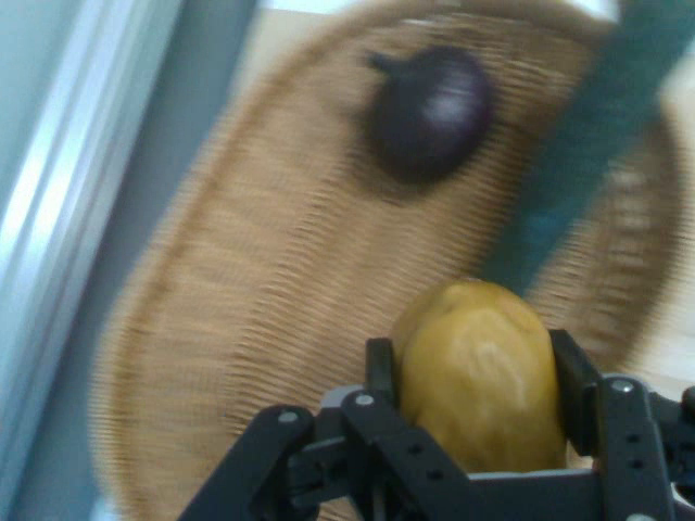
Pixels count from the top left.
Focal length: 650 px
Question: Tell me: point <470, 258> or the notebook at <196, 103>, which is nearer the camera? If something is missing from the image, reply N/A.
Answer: N/A

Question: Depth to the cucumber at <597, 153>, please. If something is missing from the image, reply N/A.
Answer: 11.9 in

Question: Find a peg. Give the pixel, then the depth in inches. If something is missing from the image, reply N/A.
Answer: N/A

